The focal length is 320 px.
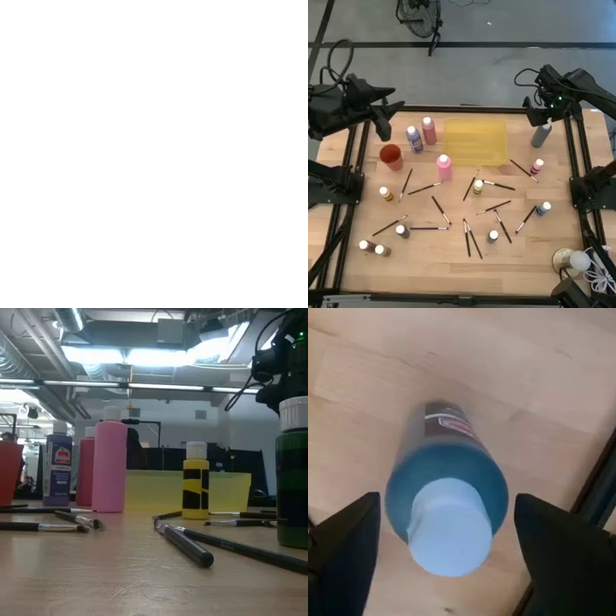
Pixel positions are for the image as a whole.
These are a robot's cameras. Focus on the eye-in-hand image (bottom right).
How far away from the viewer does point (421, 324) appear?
230mm

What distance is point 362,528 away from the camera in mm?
80

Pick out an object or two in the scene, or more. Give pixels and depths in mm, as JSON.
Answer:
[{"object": "tall blue-grey bottle", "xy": [448, 499], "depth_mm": 100}]

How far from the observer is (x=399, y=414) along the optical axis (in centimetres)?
24.9

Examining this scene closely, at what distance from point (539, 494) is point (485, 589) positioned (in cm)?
10.4

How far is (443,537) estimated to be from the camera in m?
0.099

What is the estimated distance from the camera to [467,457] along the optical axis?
123 millimetres

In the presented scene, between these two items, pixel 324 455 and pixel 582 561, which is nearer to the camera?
pixel 582 561

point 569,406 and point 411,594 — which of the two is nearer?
point 569,406

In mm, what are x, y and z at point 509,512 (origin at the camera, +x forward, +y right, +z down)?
(285, 40, 43)

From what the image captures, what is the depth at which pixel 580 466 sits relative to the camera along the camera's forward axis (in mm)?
278

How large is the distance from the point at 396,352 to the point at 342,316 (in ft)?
0.153

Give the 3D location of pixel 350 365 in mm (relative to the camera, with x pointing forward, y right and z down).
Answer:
(233, -84, -74)

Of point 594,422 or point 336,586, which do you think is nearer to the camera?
point 336,586

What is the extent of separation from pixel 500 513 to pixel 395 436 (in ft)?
0.486

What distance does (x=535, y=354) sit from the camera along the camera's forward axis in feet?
0.806

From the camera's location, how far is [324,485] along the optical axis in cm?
26.1
